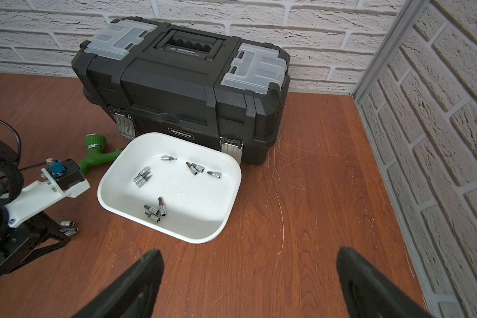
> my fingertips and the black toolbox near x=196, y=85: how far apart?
28.7 centimetres.
